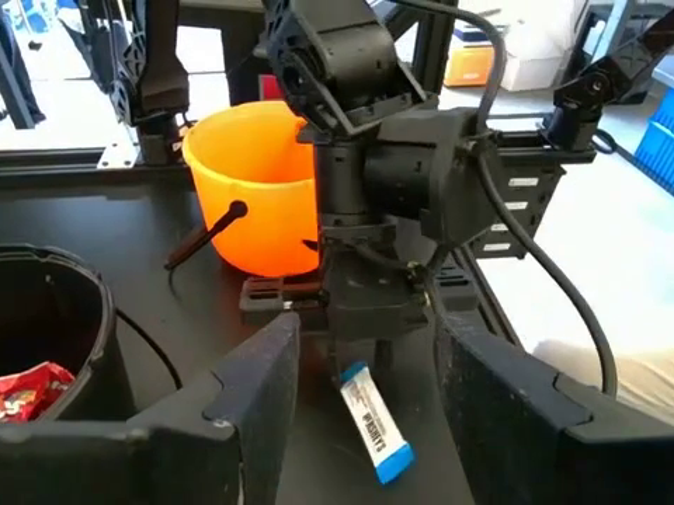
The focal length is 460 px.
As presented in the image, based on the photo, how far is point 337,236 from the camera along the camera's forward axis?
0.308 meters

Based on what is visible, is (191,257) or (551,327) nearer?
(191,257)

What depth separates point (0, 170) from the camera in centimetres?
59.6

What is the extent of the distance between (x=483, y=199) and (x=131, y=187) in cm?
49.3

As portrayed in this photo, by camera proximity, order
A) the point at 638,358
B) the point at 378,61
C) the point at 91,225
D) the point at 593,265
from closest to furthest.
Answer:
the point at 378,61
the point at 91,225
the point at 638,358
the point at 593,265

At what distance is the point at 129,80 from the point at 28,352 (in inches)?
13.67

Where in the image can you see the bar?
(375, 427)

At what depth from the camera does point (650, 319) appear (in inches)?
28.25

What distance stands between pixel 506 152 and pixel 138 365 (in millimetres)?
572

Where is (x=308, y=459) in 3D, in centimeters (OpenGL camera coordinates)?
(-2.2, -15.5, -33.7)

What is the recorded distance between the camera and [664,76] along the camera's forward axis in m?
2.172

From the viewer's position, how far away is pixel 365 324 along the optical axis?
0.968 ft

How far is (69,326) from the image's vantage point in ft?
1.146

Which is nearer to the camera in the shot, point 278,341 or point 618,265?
point 278,341

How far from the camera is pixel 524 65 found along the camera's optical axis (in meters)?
2.935

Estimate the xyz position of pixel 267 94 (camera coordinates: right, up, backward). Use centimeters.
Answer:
(-14.8, 33.4, -95.7)

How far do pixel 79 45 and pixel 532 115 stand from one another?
274.5 cm

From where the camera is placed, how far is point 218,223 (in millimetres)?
397
